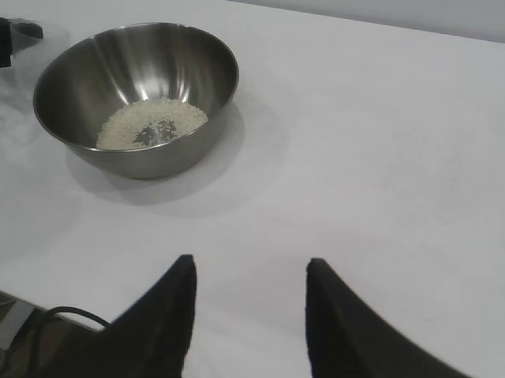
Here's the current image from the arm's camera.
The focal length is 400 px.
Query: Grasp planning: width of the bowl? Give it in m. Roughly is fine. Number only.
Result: 0.15
